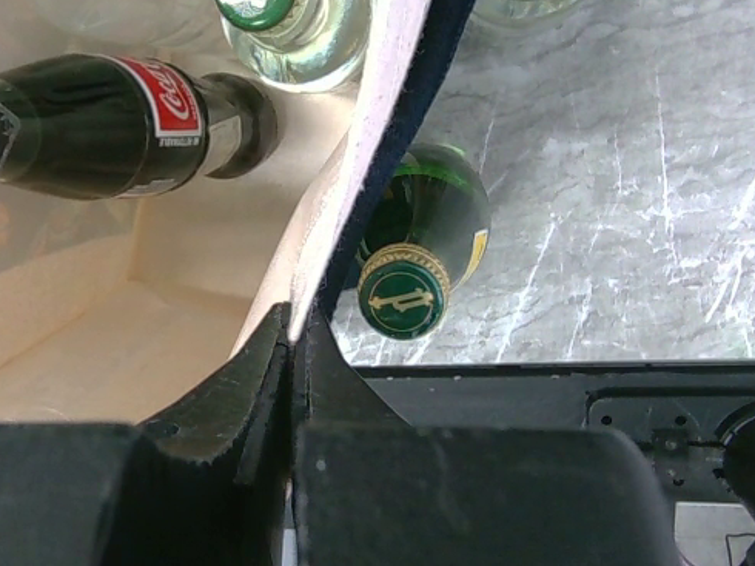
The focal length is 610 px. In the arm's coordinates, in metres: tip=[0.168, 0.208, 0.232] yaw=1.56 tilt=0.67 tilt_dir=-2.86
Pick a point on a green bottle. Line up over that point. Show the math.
Green bottle: at (410, 301)
Spot straight below the gripper: (399, 188)
Offset right in the picture ≈ 0.024 m
Offset up in the picture ≈ -0.007 m
Picture right, in the arm's axes = (cos(yaw), sin(yaw)) = (cos(1.56), sin(1.56)) = (0.011, 1.000)
Picture up, in the arm's axes = (-sin(yaw), cos(yaw)) = (-1.000, 0.011)
Move = offset right × picture right + offset up × picture up = 0.024 × (0.011, 1.000) + (-0.007) × (-1.000, 0.011) = (0.007, 0.024) m
Target = tip + move = (0.168, 0.208) + (0.007, 0.024) = (0.175, 0.232) m
Distance to move = √(0.007² + 0.024²) = 0.025 m
Lined up before moving (within 0.02 m)? 0.025 ≥ 0.02, so no
